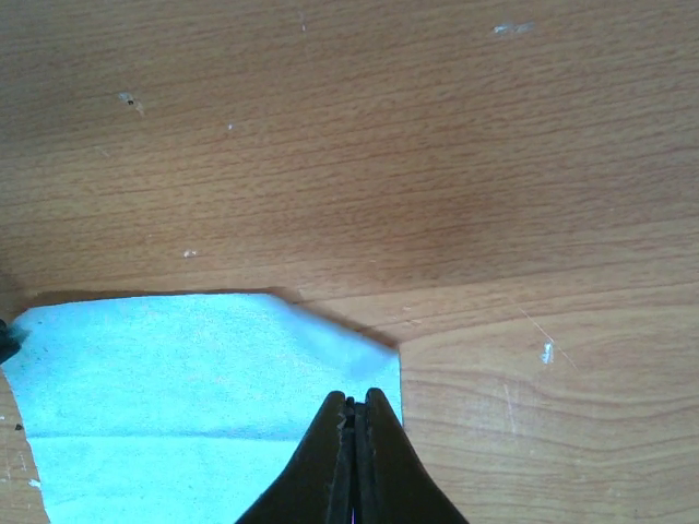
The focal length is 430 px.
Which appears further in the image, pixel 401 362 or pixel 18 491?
pixel 18 491

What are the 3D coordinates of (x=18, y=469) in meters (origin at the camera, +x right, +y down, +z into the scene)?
(-0.123, 0.078, 0.157)

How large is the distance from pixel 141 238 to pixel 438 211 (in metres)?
0.089

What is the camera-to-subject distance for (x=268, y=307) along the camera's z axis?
13.0 cm

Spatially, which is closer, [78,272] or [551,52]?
[551,52]

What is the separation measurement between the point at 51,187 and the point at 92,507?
118 mm

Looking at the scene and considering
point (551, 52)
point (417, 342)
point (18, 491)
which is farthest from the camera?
point (18, 491)

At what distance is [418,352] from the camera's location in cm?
12.9

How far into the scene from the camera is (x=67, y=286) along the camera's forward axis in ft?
0.449

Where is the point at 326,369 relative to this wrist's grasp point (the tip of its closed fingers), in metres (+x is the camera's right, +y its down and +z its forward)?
(-0.009, 0.001, 0.037)

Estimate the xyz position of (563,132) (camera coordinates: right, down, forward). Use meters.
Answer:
(0.056, -0.033, 0.110)

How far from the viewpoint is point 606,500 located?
0.133 metres

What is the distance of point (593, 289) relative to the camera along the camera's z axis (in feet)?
0.389

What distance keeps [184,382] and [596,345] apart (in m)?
0.128

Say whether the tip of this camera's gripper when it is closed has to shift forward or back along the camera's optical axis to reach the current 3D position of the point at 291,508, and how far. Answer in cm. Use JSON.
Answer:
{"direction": "back", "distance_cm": 4.4}

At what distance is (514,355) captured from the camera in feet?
0.412

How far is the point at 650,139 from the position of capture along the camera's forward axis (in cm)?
10.8

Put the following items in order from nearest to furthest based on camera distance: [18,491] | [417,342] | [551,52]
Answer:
[551,52] → [417,342] → [18,491]

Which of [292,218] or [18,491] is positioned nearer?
[292,218]

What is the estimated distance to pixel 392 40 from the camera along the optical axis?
110 millimetres

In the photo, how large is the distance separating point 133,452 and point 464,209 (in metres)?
0.139

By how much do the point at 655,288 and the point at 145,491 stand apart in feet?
0.588

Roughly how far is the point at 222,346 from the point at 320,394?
1.36 inches

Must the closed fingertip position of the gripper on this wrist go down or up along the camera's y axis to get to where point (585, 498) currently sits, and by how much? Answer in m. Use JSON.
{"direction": "down", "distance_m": 0.043}

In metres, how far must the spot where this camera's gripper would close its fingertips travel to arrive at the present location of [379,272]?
0.041

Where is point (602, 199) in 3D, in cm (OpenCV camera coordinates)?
(6.7, -1.6, 11.3)

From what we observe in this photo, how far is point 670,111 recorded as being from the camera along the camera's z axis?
10.6 cm
